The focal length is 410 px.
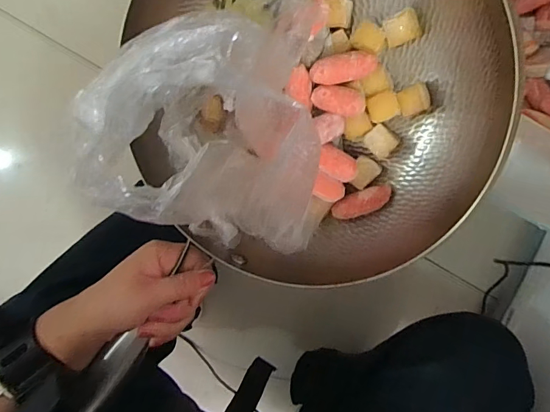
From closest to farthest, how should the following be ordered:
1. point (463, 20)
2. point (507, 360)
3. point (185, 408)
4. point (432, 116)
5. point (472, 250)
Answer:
point (463, 20) → point (432, 116) → point (507, 360) → point (185, 408) → point (472, 250)

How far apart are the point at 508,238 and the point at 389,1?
58.6 centimetres

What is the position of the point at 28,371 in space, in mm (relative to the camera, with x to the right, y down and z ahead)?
(-181, 122, 298)

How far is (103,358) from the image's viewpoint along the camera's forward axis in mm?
322

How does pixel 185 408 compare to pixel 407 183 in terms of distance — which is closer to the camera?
pixel 407 183

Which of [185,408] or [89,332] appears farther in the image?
[185,408]

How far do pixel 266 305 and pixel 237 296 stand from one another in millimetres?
61

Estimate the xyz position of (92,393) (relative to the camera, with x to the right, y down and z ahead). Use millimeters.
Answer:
(-149, 153, 331)

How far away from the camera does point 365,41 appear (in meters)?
0.30

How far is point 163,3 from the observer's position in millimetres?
285

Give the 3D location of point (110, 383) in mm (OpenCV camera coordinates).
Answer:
(-134, 145, 331)

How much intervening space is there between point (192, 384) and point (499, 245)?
2.133 feet

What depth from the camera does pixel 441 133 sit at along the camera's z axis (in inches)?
12.10

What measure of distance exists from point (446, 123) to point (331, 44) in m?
0.10

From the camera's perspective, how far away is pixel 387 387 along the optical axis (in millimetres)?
533

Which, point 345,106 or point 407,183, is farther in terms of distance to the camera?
point 407,183

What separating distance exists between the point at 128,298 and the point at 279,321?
54.1cm

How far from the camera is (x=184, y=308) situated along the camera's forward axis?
310 millimetres

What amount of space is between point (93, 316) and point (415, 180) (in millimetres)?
264

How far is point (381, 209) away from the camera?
1.077 feet

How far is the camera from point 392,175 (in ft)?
1.08

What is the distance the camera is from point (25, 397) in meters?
0.28

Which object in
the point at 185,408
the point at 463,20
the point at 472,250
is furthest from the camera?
the point at 472,250
